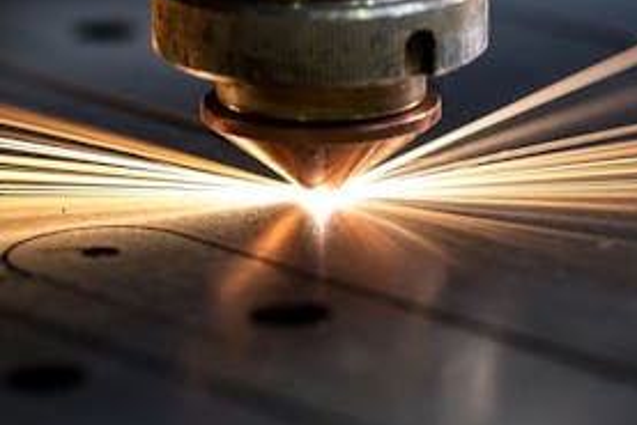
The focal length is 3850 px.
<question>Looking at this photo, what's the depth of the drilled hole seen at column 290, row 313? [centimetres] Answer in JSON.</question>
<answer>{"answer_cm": 67.3}</answer>
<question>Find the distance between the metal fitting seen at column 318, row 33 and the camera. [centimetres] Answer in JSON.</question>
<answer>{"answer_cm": 66.5}</answer>
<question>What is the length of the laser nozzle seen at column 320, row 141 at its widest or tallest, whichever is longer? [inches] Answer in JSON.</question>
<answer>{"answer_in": 1.6}</answer>
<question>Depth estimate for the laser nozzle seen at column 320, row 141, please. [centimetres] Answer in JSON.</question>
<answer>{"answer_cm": 68.5}</answer>
